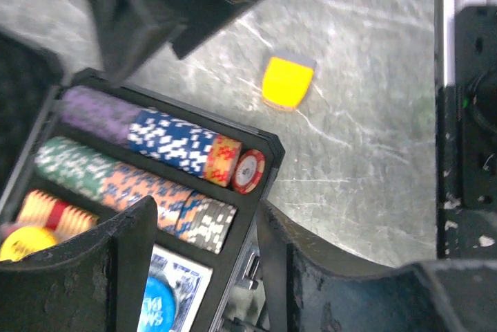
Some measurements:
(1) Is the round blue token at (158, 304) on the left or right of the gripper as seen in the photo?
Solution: left
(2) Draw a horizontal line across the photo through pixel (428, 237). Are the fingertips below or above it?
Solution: Above.
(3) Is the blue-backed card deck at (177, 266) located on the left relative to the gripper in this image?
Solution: Yep.
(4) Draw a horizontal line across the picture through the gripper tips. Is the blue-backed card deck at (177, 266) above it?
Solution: Nope.
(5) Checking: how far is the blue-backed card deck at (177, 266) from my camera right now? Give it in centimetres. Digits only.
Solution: 23.2
